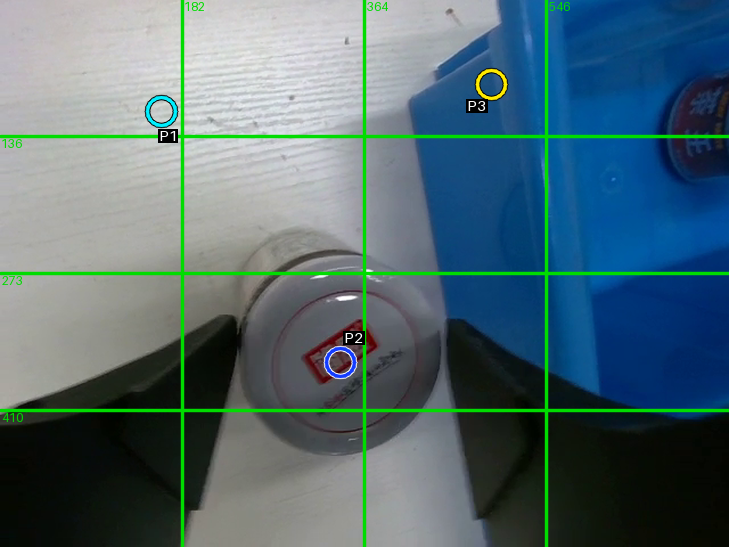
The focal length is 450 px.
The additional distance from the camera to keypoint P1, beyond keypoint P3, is 48 millimetres.
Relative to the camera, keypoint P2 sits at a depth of 131 millimetres.
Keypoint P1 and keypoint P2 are 138 millimetres apart.
